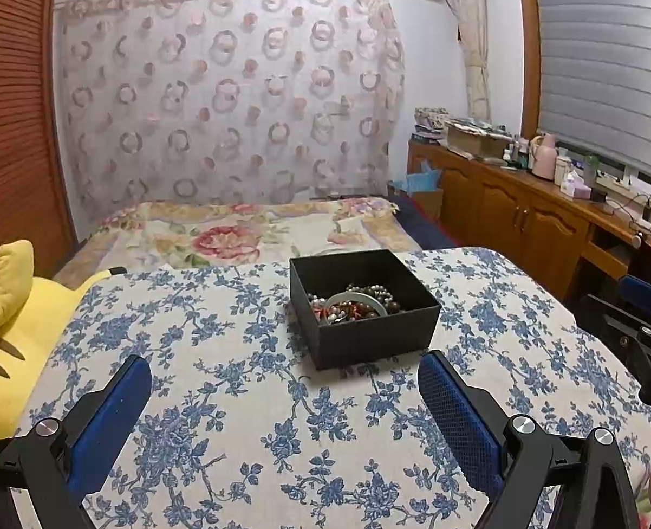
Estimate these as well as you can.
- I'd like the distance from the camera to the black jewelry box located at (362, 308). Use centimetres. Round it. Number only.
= 36
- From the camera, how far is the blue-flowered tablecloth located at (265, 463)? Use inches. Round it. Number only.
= 9
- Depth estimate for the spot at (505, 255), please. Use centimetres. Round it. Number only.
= 156
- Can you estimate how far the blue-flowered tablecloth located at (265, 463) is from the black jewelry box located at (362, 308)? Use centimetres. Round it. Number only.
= 19
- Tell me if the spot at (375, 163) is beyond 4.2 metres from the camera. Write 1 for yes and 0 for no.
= 0
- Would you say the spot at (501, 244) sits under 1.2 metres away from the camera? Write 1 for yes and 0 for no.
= 0
